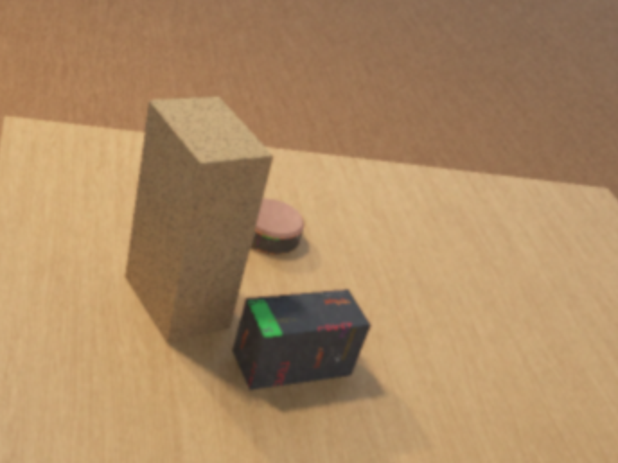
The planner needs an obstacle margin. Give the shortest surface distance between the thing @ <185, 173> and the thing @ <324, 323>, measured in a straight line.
3.3 centimetres
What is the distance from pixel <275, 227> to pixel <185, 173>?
28.2 centimetres
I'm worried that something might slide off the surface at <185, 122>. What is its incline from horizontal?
0°
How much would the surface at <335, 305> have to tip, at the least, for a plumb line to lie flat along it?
90°
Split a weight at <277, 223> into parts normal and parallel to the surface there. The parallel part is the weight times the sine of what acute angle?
1°
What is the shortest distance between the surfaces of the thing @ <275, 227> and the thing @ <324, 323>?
15.7 centimetres
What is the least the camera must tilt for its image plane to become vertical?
34°
